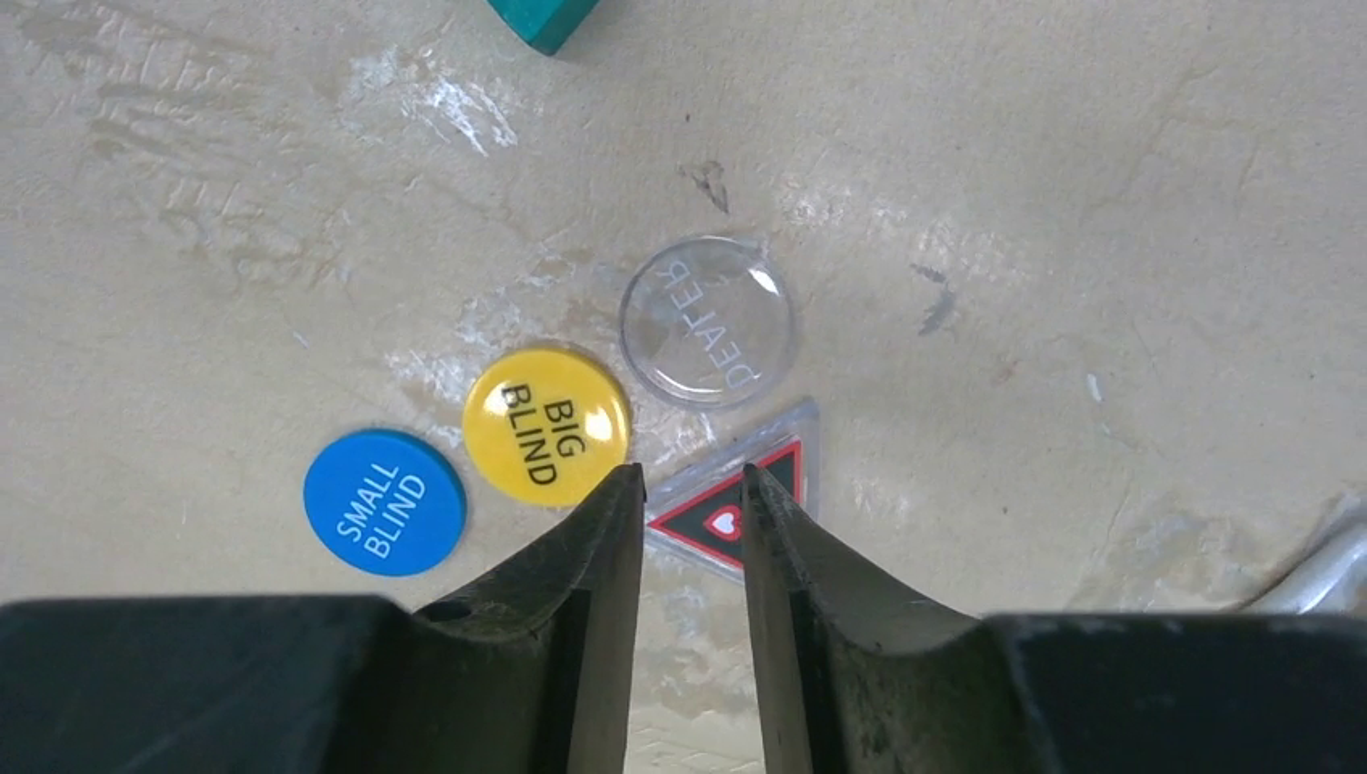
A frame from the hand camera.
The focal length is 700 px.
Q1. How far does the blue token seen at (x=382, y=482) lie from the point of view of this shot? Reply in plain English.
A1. 21.4 cm from the camera.

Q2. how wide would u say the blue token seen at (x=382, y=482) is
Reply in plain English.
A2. It measures about 4.9 cm.

